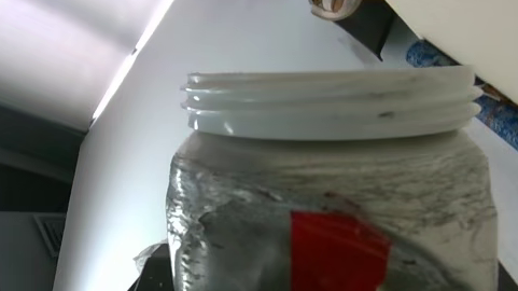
The distance between the lens and the lid is 5.8 centimeters.
The estimate for the length of the lid is 4.2 centimeters.
